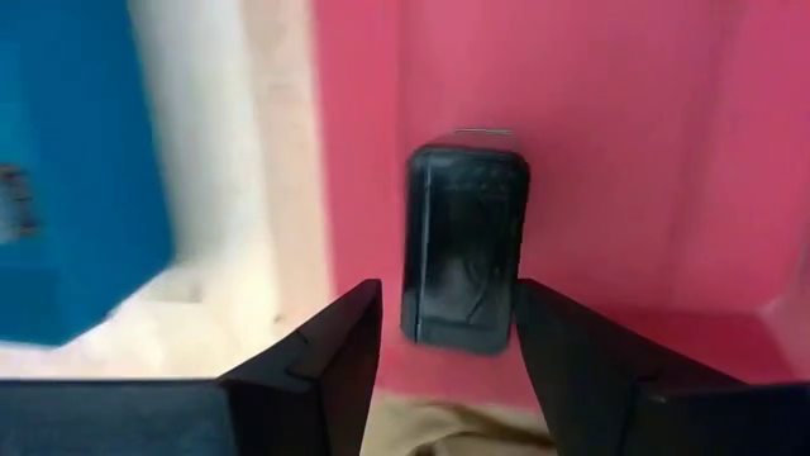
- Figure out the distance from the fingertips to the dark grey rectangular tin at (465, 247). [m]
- 0.017 m.
